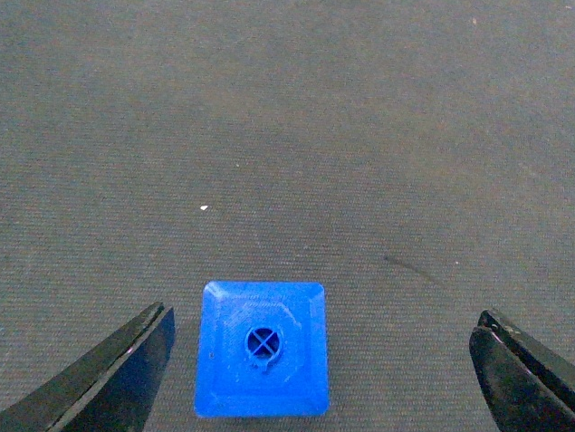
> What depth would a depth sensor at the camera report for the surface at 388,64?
11.5 inches
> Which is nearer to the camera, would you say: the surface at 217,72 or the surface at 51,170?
the surface at 51,170
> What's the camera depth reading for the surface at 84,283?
7.8 inches
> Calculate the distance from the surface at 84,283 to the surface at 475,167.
10.1 inches
